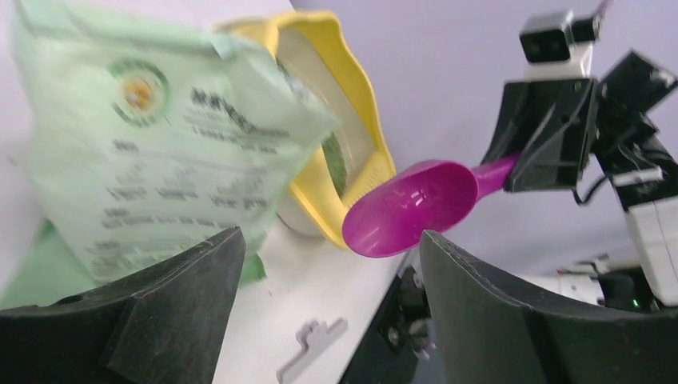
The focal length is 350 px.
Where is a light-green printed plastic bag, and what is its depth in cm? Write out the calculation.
Pixel: (180, 134)
Edges: (31, 142), (321, 142)
Size in the image = 321 − 31 = 290 px
Real size ≈ 24.9 cm
Distance = focal length × real size / size in the image = 350 × 24.9 / 290 = 30.1 cm
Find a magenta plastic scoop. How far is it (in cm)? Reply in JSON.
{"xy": [424, 200], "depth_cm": 25.6}
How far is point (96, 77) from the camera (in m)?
0.228
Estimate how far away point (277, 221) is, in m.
0.528
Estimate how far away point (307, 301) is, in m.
0.514
